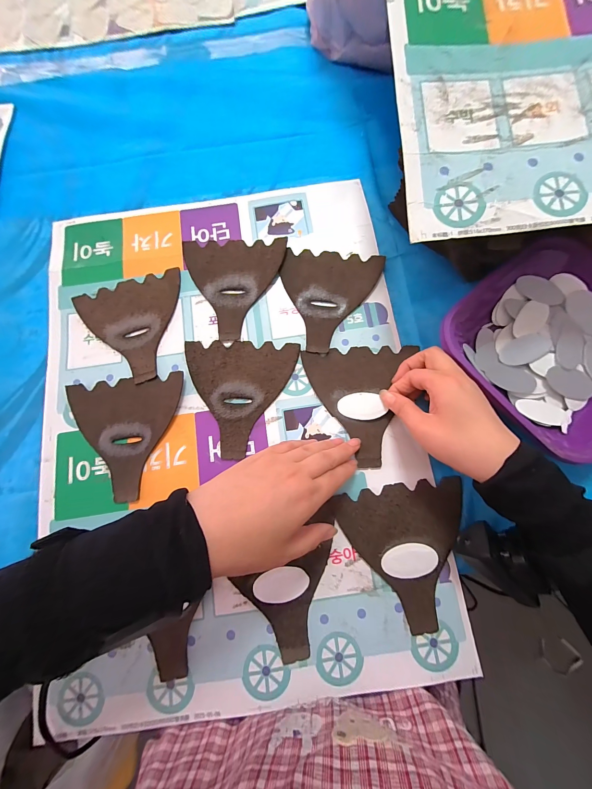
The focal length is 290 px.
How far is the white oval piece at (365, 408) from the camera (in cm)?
29.3
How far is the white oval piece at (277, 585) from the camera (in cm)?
26.0
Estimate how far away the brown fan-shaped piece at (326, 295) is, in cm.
32.0
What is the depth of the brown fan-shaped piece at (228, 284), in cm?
32.6
